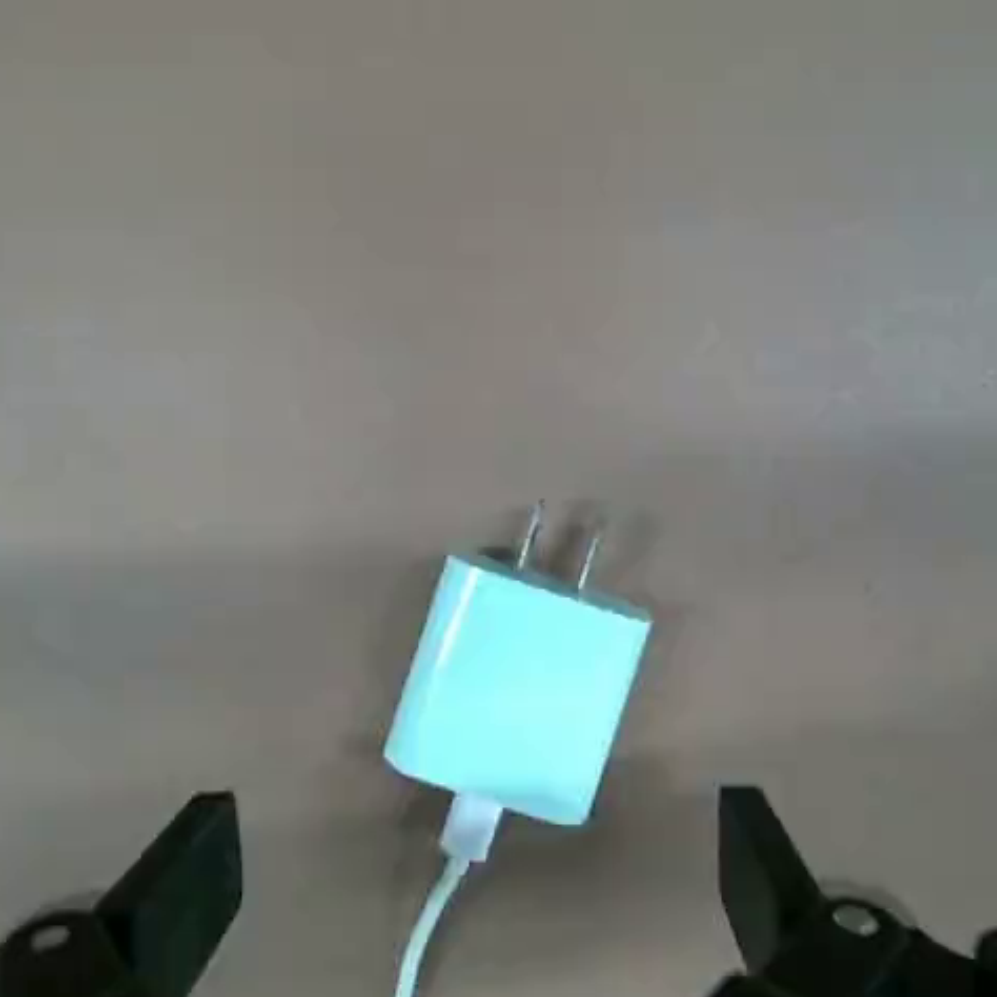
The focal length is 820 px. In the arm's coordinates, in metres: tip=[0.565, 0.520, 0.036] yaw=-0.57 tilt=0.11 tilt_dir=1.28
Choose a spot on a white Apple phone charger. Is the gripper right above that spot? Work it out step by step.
White Apple phone charger: at (518, 690)
Where the gripper would land: (486, 793)
Gap right in the image ~ 0.007 m
Gap up in the image ~ 0.021 m
Image right, in the arm's axes = (cos(yaw), sin(yaw)) = (cos(-0.57), sin(-0.57)) = (0.842, -0.540)
Image up, in the arm's axes = (-sin(yaw), cos(yaw)) = (0.540, 0.842)
Move = gap right * image right + gap up * image up = 0.007 * (0.842, -0.540) + 0.021 * (0.540, 0.842) = (0.017, 0.014) m
Target = tip + move = (0.565, 0.520) + (0.017, 0.014) = (0.582, 0.534) m
Length of the move = sqrt(0.017**2 + 0.014**2) = 0.022 m
Lined up (within 0.02 m)? 0.022 >= 0.02, so no
